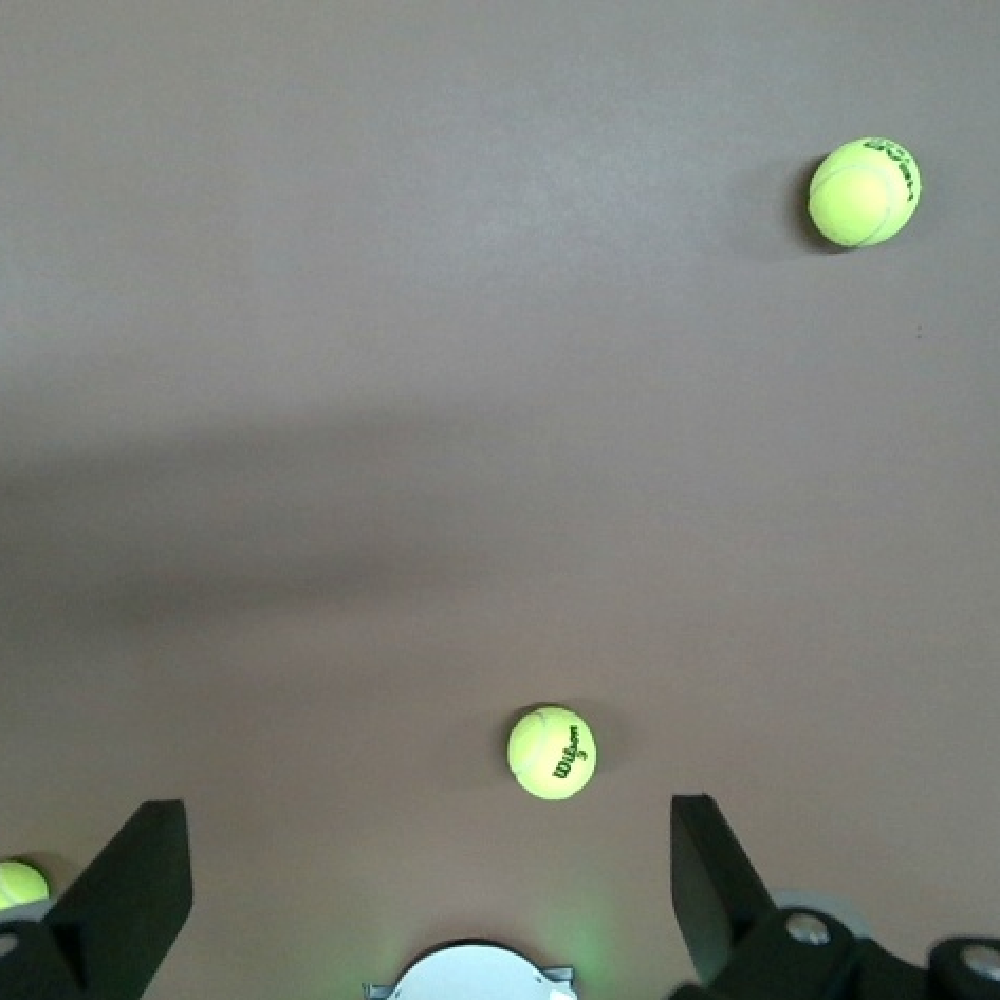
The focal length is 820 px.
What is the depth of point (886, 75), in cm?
54.0
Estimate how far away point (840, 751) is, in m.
0.672
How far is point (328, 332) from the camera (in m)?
0.575
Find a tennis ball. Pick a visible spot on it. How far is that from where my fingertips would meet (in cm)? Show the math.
Where the fingertips would meet: pixel (431, 808), depth: about 16.4 cm
Tennis ball: pixel (867, 184), depth: about 50.3 cm
Ahead = object depth - fingertip depth = 50.3 - 16.4 = 33.9 cm
Right of the fingertips: about 24.8 cm
Down from the fingertips: about -26.2 cm
Total distance = sqrt(ahead^2 + right^2 + down^2) = sqrt(33.9^2 + 24.8^2 + (-26.2)^2) = 49.5 cm
